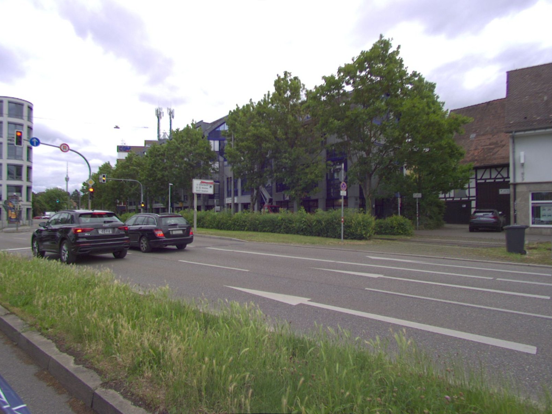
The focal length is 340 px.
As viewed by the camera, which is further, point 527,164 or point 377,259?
point 527,164

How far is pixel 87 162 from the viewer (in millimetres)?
23818

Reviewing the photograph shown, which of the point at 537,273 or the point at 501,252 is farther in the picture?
the point at 501,252

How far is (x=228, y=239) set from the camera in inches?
714

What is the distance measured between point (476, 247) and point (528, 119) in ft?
38.2

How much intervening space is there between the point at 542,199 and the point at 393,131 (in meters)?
12.8

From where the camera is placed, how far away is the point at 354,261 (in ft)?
35.0

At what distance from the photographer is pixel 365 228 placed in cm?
1825

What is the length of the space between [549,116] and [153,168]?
48825 millimetres

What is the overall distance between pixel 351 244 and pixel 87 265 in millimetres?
11382

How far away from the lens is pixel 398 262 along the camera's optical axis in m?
10.5

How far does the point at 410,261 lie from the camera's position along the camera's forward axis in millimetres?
10586

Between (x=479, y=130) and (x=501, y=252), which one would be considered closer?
(x=501, y=252)

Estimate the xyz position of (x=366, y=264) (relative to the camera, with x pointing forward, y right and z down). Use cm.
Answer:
(984, 255, 159)

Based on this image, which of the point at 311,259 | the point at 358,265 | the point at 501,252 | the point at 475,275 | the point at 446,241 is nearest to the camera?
the point at 475,275

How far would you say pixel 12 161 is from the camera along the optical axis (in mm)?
55919

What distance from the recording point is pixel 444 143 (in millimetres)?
20545

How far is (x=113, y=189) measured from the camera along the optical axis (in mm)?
72622

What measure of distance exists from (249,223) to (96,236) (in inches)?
643

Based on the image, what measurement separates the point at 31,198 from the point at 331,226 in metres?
61.7

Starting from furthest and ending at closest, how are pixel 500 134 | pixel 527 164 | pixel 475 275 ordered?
pixel 500 134 → pixel 527 164 → pixel 475 275

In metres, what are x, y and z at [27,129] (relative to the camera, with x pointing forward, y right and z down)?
(57.90, -42.98, -12.96)

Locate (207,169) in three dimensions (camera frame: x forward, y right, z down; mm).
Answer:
(46886, -9470, -5036)
